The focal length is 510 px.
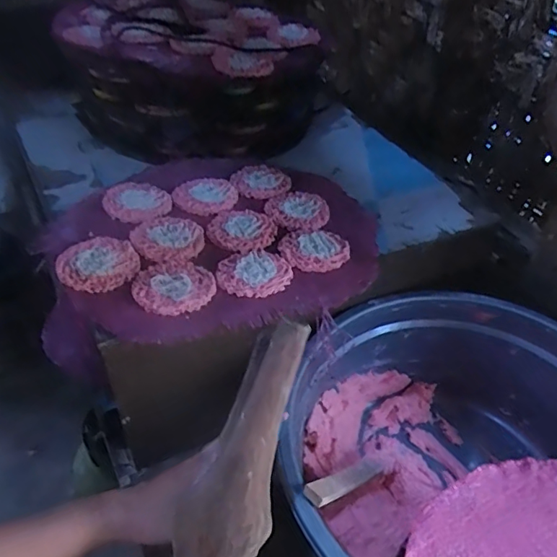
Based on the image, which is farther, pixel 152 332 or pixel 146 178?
pixel 146 178

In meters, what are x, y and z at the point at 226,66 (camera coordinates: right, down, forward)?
(-0.063, -0.265, 0.678)

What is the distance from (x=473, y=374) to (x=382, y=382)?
5.13 inches

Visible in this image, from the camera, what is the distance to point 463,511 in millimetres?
428

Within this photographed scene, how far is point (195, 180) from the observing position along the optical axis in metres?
0.698

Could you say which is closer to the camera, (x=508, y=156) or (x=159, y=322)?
(x=159, y=322)

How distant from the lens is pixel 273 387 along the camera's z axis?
0.340 meters

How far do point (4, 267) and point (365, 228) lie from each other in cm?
103.0

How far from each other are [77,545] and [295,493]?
0.585 ft

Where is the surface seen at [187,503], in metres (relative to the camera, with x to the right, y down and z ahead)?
(-0.065, 0.161, 0.362)

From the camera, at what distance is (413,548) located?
0.400 m

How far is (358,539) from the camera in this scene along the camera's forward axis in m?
0.499

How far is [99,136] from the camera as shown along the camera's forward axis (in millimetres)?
766

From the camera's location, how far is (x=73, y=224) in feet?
1.958

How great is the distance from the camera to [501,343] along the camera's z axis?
2.184 feet

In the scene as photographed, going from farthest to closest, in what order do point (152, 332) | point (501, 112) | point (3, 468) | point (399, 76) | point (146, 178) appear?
point (3, 468) → point (399, 76) → point (501, 112) → point (146, 178) → point (152, 332)

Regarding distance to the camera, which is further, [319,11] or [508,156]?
[319,11]

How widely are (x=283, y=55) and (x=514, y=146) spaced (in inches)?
16.33

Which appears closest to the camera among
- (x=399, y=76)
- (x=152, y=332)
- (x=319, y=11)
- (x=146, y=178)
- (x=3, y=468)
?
(x=152, y=332)

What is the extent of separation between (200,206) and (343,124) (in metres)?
0.343

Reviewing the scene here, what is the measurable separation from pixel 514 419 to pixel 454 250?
0.841ft

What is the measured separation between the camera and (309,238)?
613 millimetres

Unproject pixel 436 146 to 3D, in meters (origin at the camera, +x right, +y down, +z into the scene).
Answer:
(0.315, -0.260, 1.029)
